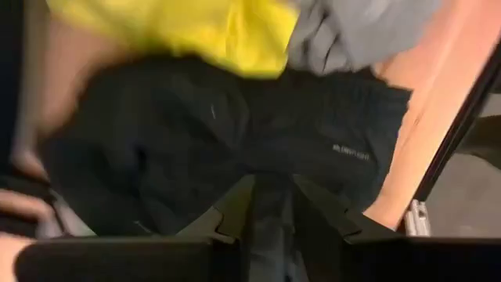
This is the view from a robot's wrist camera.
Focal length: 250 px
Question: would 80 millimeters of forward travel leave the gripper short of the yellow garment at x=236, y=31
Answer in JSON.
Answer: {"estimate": true}

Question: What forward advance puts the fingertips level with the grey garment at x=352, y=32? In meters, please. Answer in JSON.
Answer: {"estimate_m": 0.155}

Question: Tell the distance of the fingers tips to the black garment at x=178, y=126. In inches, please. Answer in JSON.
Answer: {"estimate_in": 6.9}

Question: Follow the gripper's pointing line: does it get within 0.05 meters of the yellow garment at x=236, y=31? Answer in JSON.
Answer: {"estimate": false}

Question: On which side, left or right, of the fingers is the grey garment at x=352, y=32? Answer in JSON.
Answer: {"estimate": "right"}

